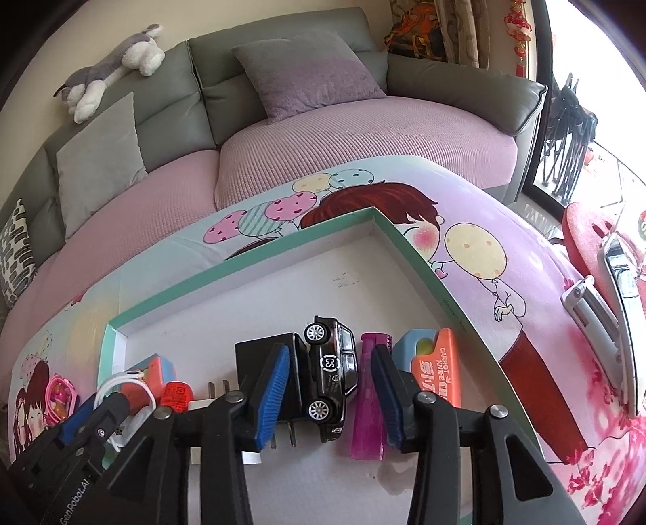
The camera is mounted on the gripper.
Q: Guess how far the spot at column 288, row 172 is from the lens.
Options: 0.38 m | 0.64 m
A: 0.38 m
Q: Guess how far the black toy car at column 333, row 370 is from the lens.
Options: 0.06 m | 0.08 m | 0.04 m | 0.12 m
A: 0.12 m
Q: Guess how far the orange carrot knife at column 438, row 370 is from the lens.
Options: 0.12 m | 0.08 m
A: 0.12 m
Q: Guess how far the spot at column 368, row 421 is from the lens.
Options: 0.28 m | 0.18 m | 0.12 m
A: 0.12 m
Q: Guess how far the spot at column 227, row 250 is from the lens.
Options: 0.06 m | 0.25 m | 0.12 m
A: 0.25 m
